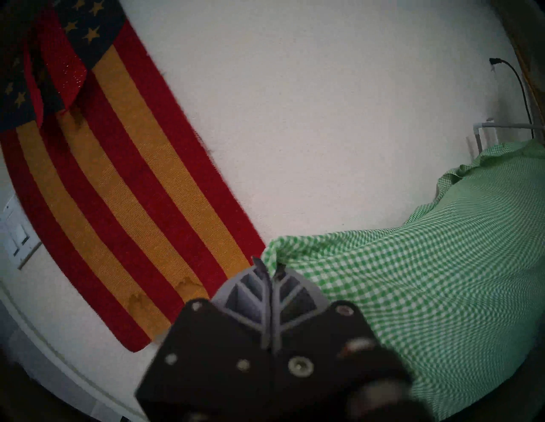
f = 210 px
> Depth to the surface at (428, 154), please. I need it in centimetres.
48.8 centimetres, roughly.
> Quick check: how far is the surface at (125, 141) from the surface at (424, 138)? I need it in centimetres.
Just about 65.2 centimetres.
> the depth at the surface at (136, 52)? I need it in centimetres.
Roughly 28.1 centimetres from the viewpoint.
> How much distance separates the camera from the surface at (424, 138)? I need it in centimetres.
The camera is 47.6 centimetres from the surface at (424, 138).
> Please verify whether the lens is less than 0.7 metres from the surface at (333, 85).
Yes.
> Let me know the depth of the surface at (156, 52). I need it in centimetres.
Close to 29.7 centimetres.
